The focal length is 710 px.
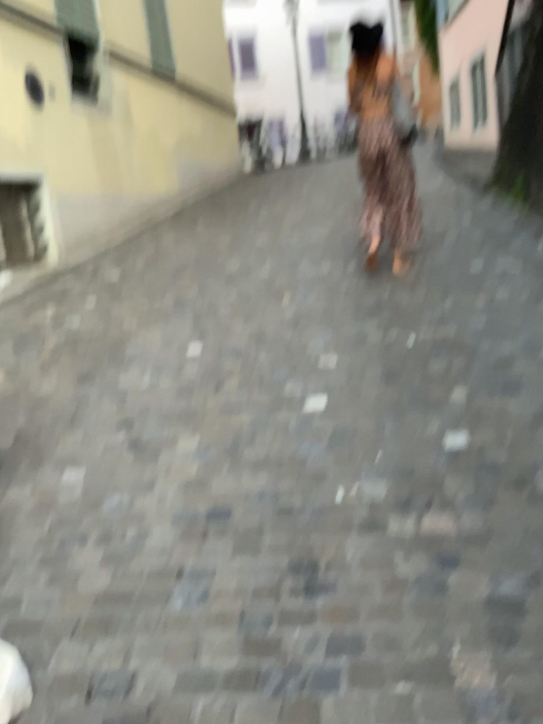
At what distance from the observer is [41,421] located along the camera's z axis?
3217mm

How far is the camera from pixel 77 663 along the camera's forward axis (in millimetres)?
1782

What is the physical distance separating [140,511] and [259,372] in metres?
1.13

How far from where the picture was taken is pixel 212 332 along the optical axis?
3746 mm

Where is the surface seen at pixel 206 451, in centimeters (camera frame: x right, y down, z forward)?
(-25, 34, 275)

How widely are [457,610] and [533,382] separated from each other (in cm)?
140

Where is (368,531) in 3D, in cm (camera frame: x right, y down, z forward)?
(29, 52, 221)

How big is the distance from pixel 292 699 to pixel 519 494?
1109mm

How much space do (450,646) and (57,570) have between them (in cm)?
115

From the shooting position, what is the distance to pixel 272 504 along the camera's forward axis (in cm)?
236

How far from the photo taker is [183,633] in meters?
1.87

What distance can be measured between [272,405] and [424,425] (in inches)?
25.7

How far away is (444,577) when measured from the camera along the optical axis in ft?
6.61

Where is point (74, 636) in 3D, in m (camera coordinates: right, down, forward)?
(-0.52, 0.72, 1.88)

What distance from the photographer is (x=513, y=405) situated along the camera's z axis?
113 inches

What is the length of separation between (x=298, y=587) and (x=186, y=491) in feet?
2.18

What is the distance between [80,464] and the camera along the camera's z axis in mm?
2779

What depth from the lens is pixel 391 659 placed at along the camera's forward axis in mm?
1738
